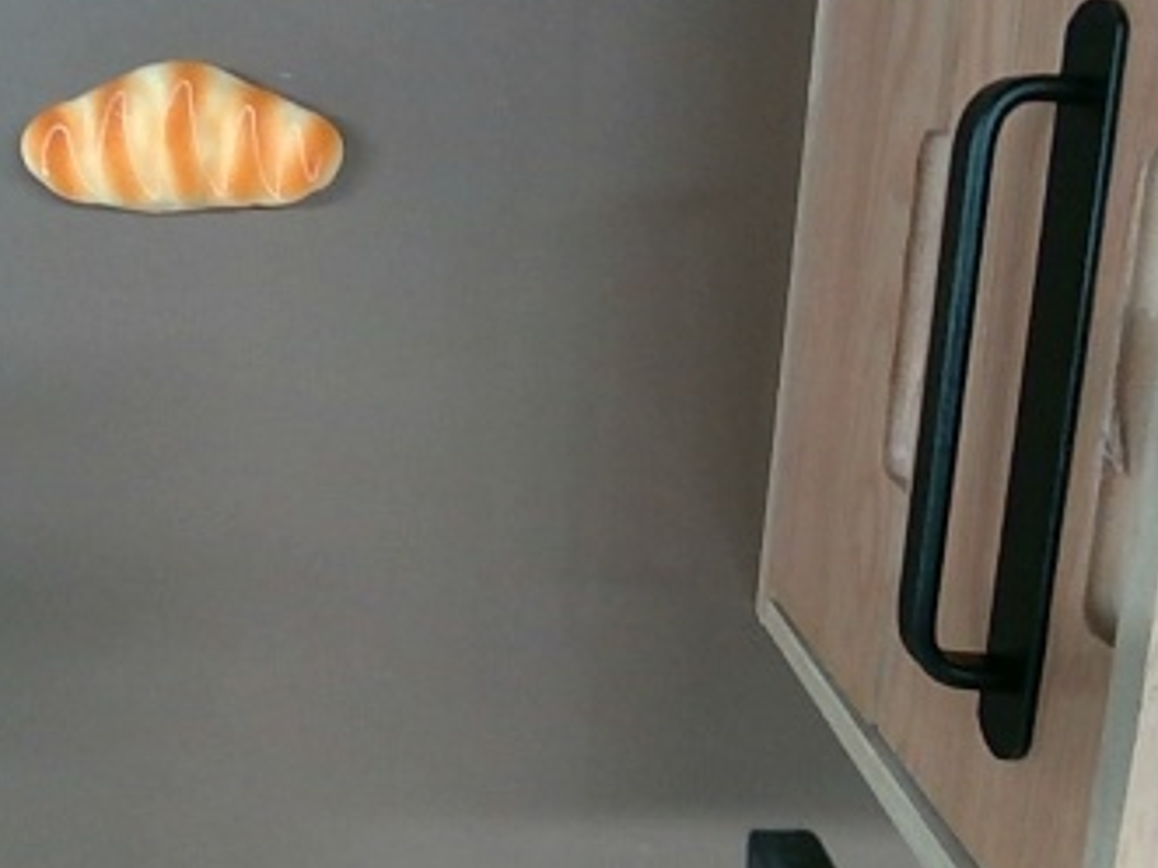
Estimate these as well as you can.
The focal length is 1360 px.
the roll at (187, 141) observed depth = 57.3 cm
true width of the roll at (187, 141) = 6.4 cm
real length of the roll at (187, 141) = 13.8 cm
